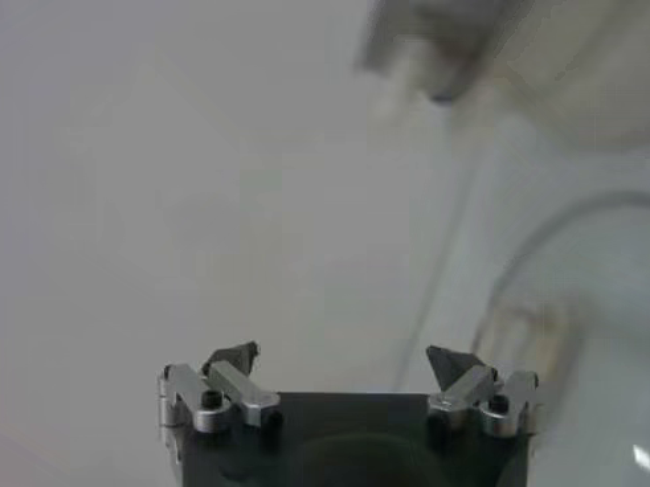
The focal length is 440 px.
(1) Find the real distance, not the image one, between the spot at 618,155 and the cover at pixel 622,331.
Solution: about 12.5 cm
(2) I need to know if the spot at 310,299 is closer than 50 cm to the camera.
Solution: nope
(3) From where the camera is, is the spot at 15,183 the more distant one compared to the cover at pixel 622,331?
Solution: yep
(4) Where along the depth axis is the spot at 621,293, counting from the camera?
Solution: about 28.5 cm
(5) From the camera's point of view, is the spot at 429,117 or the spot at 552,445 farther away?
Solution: the spot at 429,117
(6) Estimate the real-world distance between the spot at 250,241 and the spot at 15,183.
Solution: about 35.3 cm
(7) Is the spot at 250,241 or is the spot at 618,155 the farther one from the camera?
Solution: the spot at 250,241
